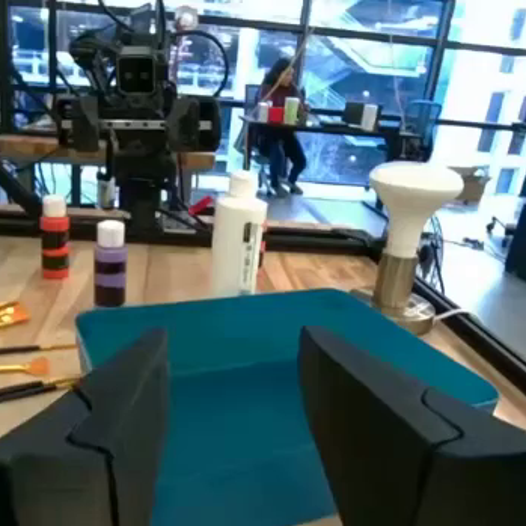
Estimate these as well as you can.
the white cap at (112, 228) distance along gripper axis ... 14.8 inches.
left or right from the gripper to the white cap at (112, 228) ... Left.
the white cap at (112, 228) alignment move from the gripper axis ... Left by 3.8 inches / down by 3.2 inches.
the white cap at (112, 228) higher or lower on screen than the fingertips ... Higher.
